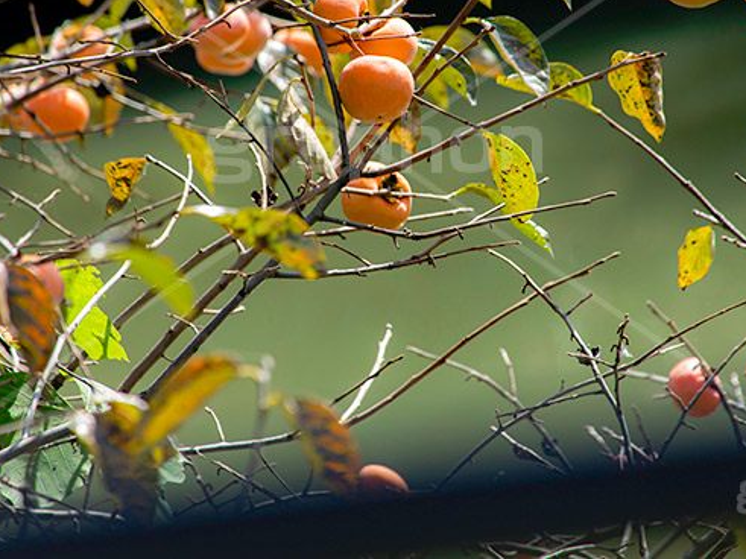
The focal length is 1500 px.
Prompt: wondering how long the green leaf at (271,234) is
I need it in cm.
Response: 9.1

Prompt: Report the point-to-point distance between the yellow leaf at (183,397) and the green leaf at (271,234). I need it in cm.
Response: 14.0

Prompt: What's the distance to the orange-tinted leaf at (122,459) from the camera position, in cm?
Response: 89.6

